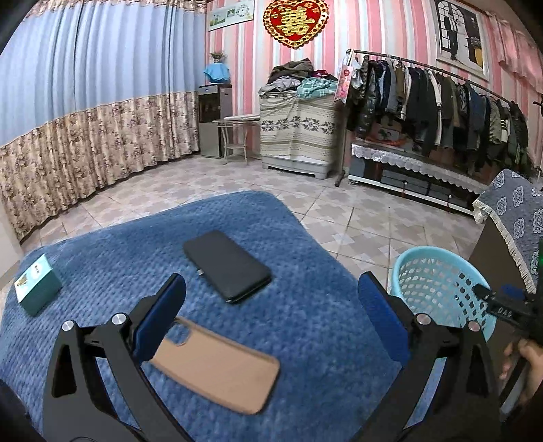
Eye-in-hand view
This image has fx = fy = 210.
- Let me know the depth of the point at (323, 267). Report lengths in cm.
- About 31.8 centimetres from the camera.
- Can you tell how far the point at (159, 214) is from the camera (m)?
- The depth is 0.424 metres.
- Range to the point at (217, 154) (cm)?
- That's 269.6 centimetres.
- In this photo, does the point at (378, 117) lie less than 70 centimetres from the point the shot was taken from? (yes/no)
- No
